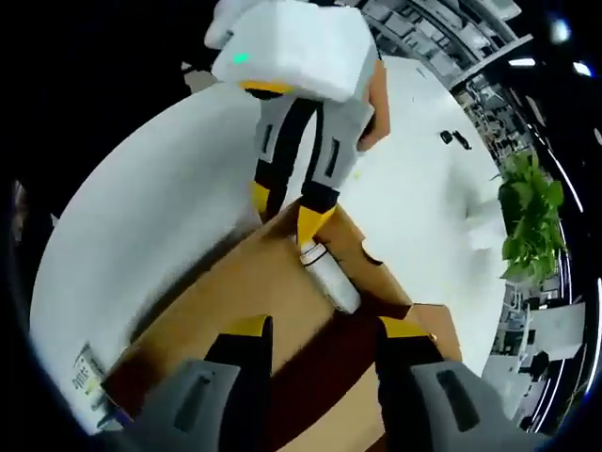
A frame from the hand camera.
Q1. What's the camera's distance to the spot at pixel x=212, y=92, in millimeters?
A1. Approx. 241mm.

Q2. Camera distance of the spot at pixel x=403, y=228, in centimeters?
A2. Approx. 32.9cm.

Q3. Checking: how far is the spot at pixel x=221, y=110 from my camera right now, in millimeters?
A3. Approx. 243mm.

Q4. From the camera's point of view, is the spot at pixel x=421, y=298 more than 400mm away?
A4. No.

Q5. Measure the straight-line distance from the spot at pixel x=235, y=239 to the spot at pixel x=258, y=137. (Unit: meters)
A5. Approx. 0.122m.

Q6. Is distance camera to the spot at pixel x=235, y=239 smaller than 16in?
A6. Yes.

